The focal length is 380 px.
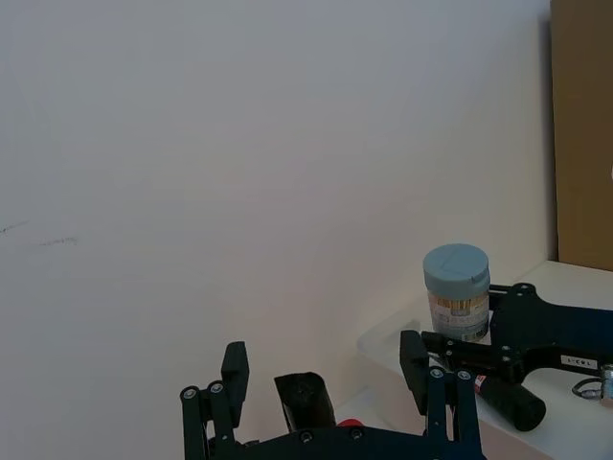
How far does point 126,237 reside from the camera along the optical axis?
37.7cm

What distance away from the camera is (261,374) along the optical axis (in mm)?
478

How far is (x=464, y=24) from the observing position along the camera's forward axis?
60.8 cm

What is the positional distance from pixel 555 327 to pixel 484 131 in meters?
0.476

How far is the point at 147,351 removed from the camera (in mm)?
398

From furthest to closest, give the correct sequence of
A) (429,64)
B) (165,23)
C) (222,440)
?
(429,64) > (165,23) > (222,440)

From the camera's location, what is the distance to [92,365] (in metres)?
0.371

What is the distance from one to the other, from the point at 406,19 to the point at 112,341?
1.838 ft

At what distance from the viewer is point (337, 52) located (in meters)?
0.486

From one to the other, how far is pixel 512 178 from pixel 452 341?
0.542 meters

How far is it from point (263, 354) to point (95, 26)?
395mm

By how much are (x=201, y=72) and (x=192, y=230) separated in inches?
6.65

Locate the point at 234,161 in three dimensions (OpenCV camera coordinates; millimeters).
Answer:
(-84, -71, 429)

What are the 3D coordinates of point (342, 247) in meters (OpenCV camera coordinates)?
(0.048, 0.033, 0.526)

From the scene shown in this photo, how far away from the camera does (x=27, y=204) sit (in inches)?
13.01

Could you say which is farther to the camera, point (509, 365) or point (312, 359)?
point (312, 359)

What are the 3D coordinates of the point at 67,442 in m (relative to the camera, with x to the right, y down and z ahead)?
(-0.235, 0.213, 0.366)

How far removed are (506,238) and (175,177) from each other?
64.6cm

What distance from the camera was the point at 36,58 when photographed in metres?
0.323

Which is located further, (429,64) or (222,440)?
(429,64)

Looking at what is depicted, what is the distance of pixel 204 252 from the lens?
1.383ft

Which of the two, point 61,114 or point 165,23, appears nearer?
point 61,114

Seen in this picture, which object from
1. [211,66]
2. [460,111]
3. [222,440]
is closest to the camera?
[222,440]
